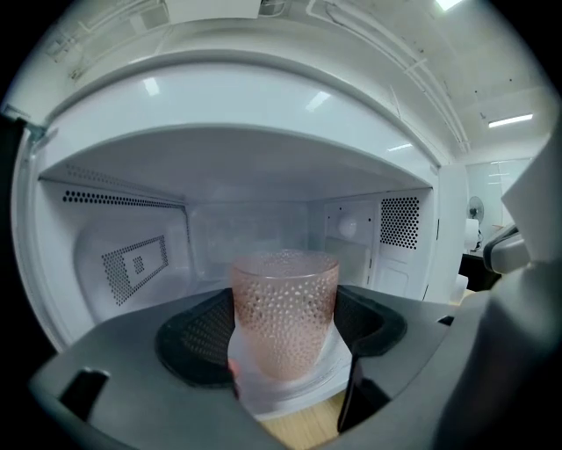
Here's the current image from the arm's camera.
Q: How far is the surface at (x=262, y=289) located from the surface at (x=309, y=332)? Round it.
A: Approximately 4 centimetres
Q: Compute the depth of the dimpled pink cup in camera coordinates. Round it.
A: Approximately 6 centimetres
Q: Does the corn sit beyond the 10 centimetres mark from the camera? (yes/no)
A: Corn not visible
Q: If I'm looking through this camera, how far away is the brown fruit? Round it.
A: Can't see any brown fruit
